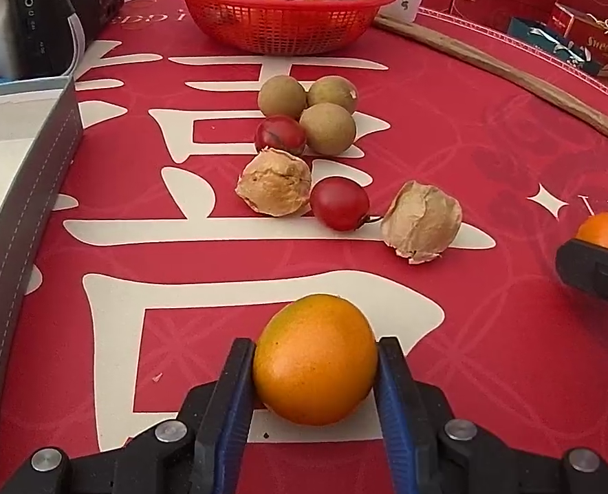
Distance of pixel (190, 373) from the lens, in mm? approximately 126 mm
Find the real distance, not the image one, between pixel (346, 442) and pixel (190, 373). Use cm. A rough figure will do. approximately 5 cm
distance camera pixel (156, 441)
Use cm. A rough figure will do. approximately 7 cm
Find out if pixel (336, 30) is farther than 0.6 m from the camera nope
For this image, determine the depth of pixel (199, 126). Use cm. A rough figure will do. approximately 21 cm
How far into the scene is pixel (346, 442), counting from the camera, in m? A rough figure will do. approximately 0.12 m
